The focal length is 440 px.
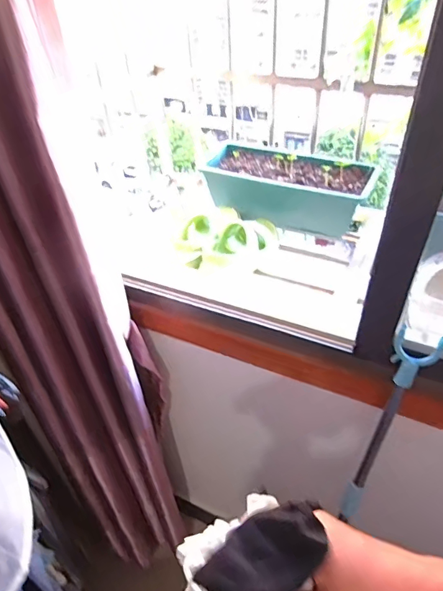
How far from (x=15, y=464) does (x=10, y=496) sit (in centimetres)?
6.9

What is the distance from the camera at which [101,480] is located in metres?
0.985

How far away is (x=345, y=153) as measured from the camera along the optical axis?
3.836 feet

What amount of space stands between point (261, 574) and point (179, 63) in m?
1.245

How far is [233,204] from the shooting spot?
4.202 feet

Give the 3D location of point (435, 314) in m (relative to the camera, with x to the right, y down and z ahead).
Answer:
(0.406, 0.039, 0.847)

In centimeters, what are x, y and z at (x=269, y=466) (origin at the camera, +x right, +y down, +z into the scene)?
(12.9, 45.8, 114.4)

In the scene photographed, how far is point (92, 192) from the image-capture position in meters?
1.166

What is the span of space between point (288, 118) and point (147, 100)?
405mm

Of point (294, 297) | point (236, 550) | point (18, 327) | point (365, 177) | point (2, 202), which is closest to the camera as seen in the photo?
point (236, 550)

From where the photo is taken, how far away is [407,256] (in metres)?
0.551

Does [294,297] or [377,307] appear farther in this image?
[294,297]

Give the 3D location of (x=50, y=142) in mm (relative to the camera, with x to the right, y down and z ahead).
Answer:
(-406, -358, 1065)

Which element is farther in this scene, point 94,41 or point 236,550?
point 94,41

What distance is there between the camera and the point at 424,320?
2.813 feet

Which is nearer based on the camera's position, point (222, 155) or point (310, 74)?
point (310, 74)

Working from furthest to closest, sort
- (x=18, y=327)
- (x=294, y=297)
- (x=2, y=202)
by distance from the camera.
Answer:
(x=294, y=297) > (x=18, y=327) > (x=2, y=202)

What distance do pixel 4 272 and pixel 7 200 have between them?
0.107 metres

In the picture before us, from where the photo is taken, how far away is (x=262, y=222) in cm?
111.1

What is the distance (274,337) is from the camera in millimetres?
757

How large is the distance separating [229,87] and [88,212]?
496 mm

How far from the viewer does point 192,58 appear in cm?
120.5

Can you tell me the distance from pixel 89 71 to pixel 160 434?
878mm
